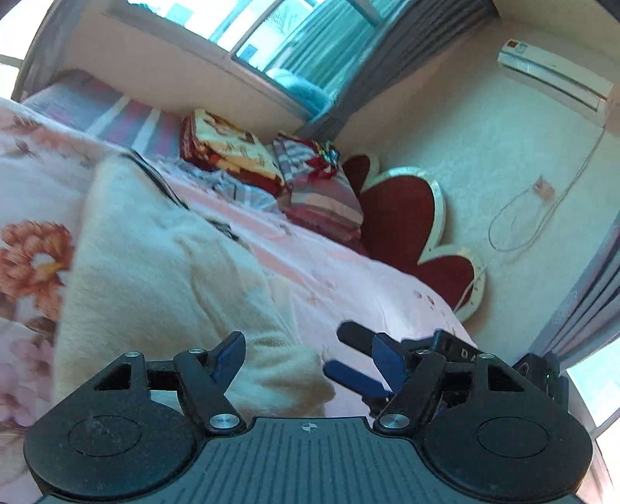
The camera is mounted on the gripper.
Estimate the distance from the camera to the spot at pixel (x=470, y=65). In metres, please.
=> 1.48
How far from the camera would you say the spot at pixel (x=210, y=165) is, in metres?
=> 1.07
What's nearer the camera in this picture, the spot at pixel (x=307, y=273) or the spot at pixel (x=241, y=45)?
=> spot at pixel (x=307, y=273)
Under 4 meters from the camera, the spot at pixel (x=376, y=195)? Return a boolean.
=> true
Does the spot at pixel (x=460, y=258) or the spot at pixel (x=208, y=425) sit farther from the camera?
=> spot at pixel (x=460, y=258)
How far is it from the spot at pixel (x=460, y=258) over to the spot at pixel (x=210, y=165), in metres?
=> 1.21
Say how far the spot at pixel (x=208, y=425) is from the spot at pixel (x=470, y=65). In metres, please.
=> 2.38
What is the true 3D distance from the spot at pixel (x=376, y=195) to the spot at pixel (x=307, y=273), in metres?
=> 1.43
